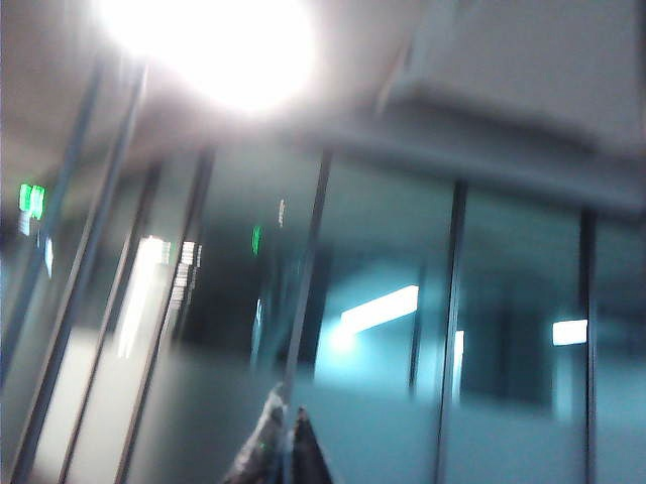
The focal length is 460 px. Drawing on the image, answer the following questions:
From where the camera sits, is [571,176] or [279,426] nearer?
[279,426]

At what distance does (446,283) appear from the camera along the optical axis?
261.8cm

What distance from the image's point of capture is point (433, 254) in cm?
262.1

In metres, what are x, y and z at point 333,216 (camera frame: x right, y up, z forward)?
(0.011, 0.151, 2.550)

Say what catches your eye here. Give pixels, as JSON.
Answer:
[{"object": "bright ceiling light", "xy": [213, 41]}]

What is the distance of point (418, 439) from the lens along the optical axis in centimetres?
249.4

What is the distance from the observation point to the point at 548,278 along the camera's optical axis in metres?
2.727

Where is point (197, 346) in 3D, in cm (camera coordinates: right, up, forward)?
(-72.8, -56.0, 249.1)

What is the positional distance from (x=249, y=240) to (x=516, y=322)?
159.6cm

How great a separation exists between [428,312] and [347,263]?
1.755 feet

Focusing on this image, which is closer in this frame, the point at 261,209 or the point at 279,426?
the point at 279,426

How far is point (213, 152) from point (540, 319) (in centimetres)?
211.3

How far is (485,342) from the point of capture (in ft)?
8.566

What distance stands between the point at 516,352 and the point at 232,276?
1.665 m

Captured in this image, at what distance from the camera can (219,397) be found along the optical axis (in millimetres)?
2456

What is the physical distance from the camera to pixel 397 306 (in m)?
2.554

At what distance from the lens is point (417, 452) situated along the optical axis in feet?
8.146
